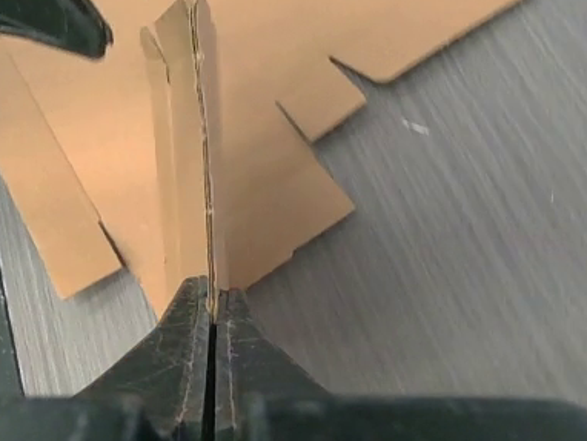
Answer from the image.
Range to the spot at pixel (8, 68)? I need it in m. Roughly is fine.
~0.57 meters.
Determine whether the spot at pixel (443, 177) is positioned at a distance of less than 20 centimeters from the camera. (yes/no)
No.
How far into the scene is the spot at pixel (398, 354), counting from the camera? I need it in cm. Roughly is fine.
~44 centimeters.
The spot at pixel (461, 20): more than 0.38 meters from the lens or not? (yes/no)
Yes.
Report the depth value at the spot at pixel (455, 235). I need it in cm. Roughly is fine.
~46 centimeters.
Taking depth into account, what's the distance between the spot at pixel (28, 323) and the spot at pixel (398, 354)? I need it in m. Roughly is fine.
~0.30 meters.
